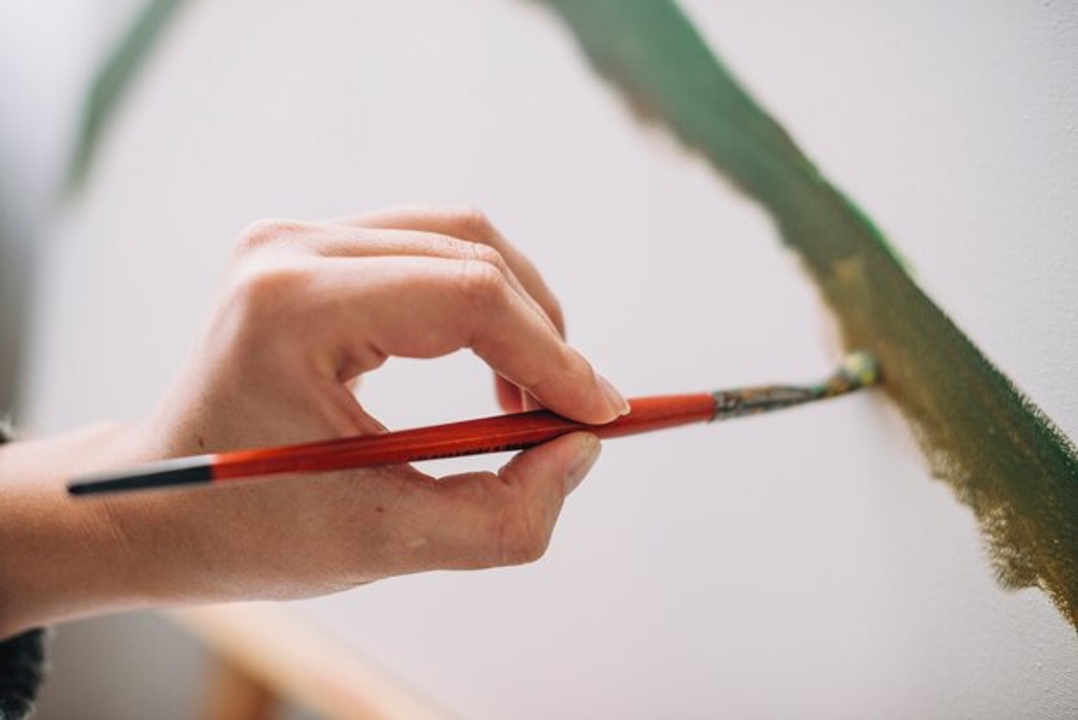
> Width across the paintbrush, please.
0.7 centimeters.
